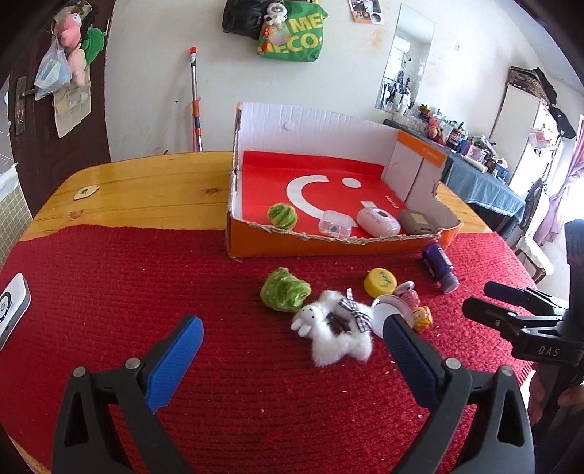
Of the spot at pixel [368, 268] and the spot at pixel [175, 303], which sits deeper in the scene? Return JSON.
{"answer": "spot at pixel [368, 268]"}

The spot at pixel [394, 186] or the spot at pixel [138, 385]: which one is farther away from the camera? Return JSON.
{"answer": "spot at pixel [394, 186]"}

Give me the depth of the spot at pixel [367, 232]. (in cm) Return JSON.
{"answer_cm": 24.6}

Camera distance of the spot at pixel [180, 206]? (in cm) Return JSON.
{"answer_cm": 25.0}

